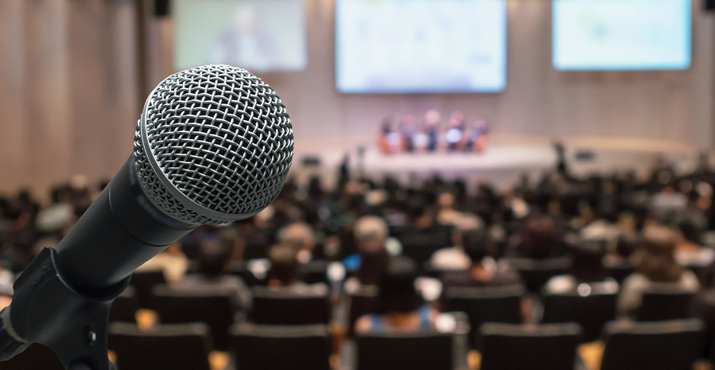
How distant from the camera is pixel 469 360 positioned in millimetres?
4104

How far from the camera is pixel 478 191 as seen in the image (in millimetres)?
10857

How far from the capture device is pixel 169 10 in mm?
16725

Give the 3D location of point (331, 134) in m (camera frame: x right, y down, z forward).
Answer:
(-0.74, -1.45, 21.19)

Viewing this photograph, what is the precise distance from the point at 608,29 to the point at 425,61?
204 inches

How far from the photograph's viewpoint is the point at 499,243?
25.6ft

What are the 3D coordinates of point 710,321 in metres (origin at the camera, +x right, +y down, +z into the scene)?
(1.96, 0.76, 3.99)

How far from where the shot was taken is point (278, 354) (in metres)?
3.62

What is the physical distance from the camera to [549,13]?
21.0m

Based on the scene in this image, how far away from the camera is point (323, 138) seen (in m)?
21.1

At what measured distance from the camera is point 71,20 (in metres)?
15.4

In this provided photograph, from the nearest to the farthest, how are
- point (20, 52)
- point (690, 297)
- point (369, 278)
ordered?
point (690, 297) < point (369, 278) < point (20, 52)

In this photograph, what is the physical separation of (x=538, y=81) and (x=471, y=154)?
4.09m

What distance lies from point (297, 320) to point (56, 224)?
522 centimetres

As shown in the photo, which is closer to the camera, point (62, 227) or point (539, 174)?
point (62, 227)

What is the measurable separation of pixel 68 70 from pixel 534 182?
1049 cm

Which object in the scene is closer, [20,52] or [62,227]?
[62,227]

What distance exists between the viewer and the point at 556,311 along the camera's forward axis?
448cm

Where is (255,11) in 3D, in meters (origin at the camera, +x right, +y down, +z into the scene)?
(-2.75, -4.72, 19.92)

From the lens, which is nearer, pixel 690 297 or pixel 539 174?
pixel 690 297

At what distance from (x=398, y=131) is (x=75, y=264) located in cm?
1945

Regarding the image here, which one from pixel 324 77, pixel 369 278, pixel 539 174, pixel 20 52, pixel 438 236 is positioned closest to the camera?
pixel 369 278

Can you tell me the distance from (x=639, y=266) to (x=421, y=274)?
6.18 ft
